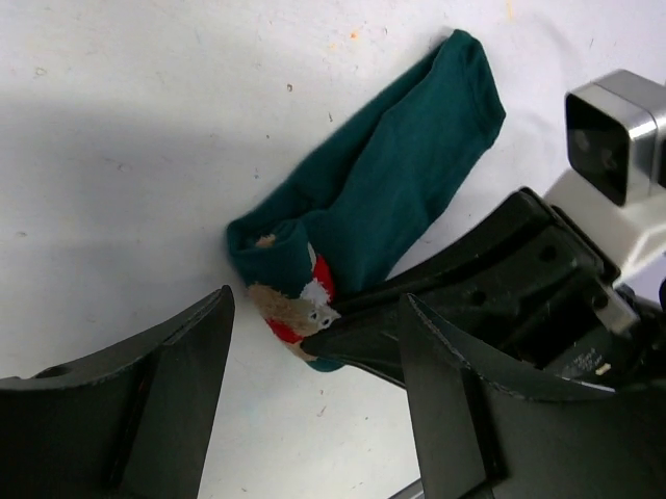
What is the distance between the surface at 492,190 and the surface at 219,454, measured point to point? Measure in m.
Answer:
~0.256 m.
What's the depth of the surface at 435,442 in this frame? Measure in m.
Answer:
~0.096 m.
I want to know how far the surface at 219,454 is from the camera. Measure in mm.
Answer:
~200 mm.
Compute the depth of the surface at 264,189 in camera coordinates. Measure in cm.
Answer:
~17.7 cm.
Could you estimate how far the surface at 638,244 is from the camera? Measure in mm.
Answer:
~157 mm.
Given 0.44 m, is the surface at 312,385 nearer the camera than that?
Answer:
Yes.
